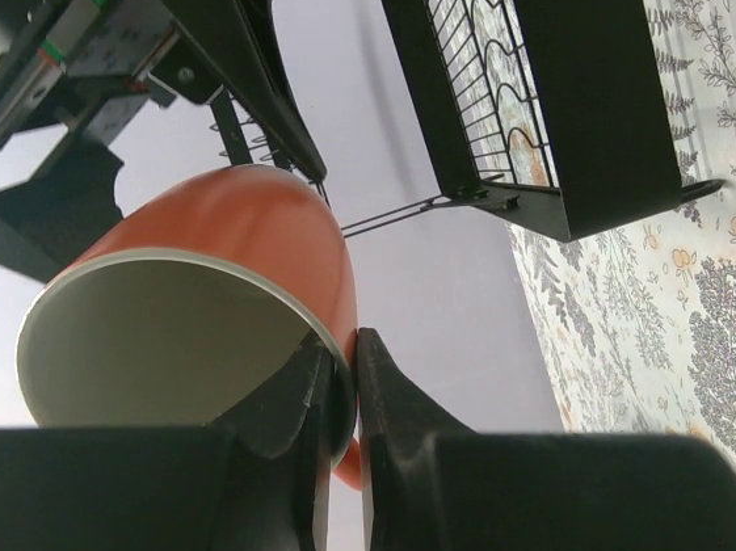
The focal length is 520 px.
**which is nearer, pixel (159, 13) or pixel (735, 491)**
pixel (735, 491)

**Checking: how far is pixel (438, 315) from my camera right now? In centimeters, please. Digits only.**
71.0

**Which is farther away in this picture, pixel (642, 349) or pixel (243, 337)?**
pixel (642, 349)

